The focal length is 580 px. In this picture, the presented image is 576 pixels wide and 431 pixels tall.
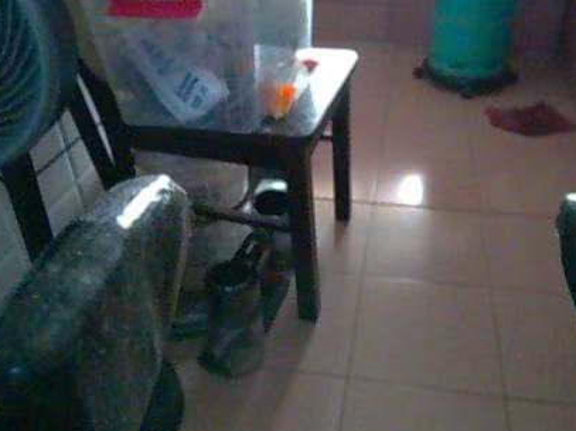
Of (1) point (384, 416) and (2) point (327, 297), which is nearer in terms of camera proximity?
(1) point (384, 416)

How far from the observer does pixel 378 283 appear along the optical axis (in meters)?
1.248

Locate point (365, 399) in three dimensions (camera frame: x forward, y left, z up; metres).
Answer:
(1.011, -0.135, -0.319)

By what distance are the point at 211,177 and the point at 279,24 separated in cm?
33.9

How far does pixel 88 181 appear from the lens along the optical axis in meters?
1.167

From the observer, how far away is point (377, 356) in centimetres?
108.6

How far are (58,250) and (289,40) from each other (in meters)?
0.989

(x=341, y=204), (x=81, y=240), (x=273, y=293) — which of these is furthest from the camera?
(x=341, y=204)

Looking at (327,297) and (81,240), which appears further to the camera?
(327,297)

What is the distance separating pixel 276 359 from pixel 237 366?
82 millimetres

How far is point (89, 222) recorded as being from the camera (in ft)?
0.261

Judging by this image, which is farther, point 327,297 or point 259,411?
point 327,297

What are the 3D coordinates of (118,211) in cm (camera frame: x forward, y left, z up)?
(8.2, 2.4, 0.1)

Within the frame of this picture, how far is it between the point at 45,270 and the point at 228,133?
0.876m

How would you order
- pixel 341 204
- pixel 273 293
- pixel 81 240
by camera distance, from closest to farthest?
pixel 81 240 < pixel 273 293 < pixel 341 204

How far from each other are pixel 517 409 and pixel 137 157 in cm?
80.5

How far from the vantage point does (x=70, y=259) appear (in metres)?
0.072

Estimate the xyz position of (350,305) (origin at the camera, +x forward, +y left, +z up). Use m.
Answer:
(1.198, -0.129, -0.187)

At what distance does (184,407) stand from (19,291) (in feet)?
3.342

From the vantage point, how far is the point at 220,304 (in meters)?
0.991

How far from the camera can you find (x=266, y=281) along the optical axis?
113.1 cm

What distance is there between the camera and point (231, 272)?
1019 mm

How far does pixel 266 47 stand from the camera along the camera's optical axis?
2.949ft
